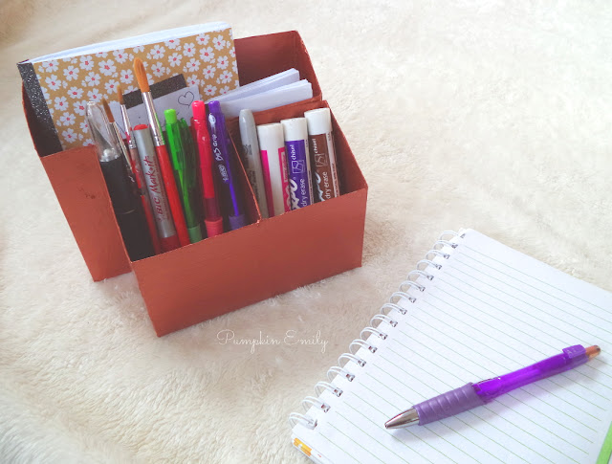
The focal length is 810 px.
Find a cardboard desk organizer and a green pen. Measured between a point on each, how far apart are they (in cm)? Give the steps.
Cardboard desk organizer: pixel (229, 252), depth ≈ 51.1 cm
Green pen: pixel (183, 174), depth ≈ 52.3 cm
Gap in the image plane ≈ 5.9 cm
Depth gap = 52.3 - 51.1 = 1.2 cm
Total distance = sqrt(gap in the image plane^2 + depth gap^2) = sqrt(5.9^2 + 1.2^2) = 6.0 cm
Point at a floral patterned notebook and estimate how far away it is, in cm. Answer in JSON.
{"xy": [115, 68], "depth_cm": 52.7}
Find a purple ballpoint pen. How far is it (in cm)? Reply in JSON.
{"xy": [490, 388], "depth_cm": 46.3}
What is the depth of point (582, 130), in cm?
67.9
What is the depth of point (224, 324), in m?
0.532
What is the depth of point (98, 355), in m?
0.514
